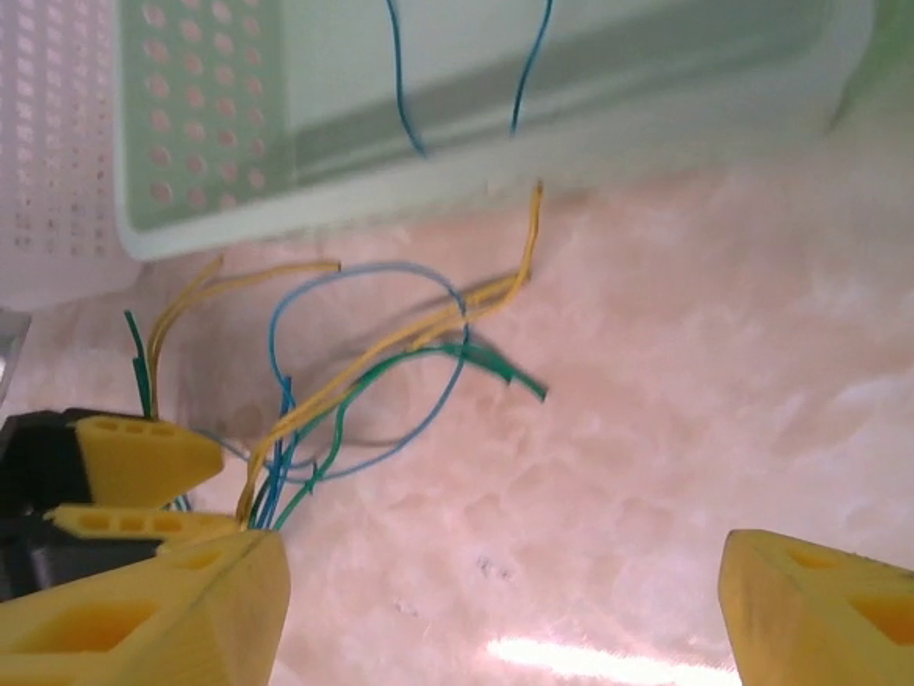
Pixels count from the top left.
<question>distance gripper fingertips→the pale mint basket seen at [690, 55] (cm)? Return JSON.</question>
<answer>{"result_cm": 18.3}</answer>
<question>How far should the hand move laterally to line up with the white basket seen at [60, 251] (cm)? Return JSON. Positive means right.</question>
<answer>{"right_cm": -22.4}</answer>
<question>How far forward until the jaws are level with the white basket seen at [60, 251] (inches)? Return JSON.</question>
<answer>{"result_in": 9.0}</answer>
